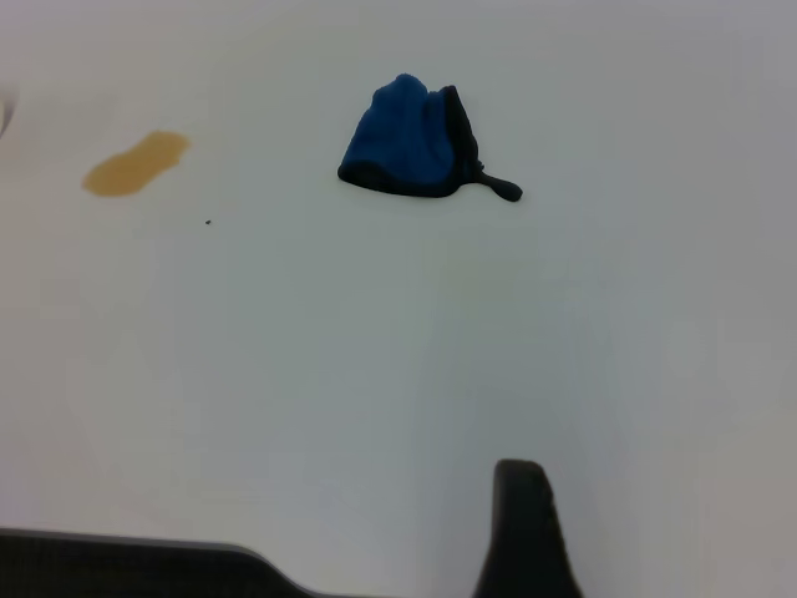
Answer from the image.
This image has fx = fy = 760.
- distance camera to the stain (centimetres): 63.3
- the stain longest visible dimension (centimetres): 9.0
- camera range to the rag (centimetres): 62.3
